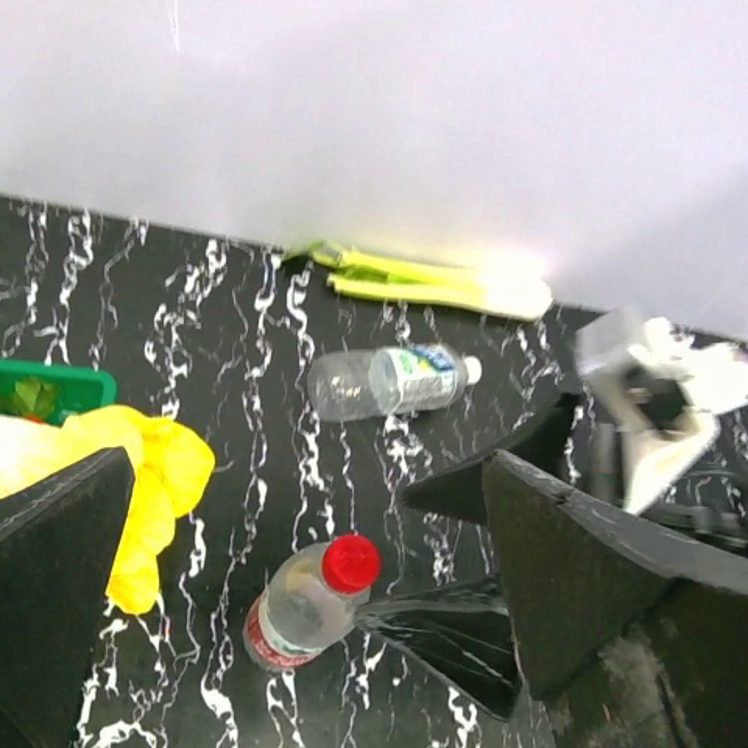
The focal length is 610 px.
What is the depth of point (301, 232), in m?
0.770
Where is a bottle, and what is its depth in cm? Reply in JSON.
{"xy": [303, 614], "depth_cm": 39.3}
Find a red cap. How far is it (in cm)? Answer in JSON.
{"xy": [351, 560], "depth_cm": 34.5}
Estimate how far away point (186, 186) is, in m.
0.710
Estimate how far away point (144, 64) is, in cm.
58.7
